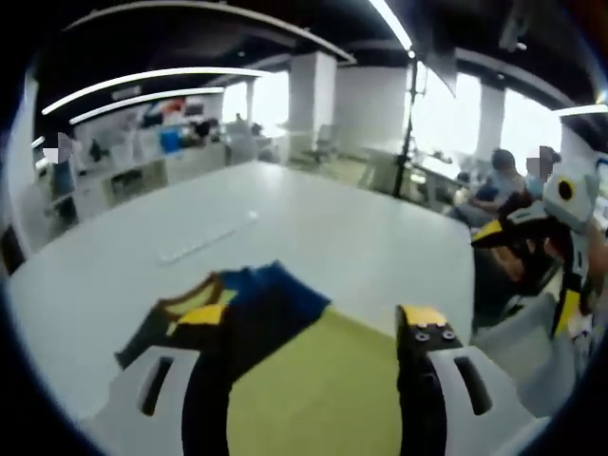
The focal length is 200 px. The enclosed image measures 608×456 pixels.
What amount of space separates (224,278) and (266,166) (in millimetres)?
826

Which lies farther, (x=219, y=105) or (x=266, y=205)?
(x=219, y=105)

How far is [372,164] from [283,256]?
221.1 centimetres

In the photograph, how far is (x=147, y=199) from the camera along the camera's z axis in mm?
653

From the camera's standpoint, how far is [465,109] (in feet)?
9.050

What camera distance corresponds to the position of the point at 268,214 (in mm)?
584

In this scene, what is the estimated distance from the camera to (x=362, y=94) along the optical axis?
4.051 meters

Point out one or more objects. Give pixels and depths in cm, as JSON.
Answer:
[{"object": "yellow-green template mat", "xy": [323, 379], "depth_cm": 20.0}, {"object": "white table", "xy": [313, 218], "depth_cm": 57.3}, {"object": "thin white strip", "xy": [204, 242], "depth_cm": 44.1}, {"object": "folded garment", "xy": [249, 302], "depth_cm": 30.2}]

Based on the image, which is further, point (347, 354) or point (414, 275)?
point (414, 275)

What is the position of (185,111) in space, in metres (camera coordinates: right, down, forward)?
(-3.009, -2.631, 3.628)

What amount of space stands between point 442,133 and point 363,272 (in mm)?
4370

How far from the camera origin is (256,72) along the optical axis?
432.5 cm

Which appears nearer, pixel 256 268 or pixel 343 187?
pixel 256 268

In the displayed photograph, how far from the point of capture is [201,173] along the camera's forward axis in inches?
82.83

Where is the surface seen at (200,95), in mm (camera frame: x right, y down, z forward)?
(-3263, -3722, 4463)

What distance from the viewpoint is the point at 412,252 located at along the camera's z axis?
44.4cm

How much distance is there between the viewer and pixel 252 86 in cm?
464.3

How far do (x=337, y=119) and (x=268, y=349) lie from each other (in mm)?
5205
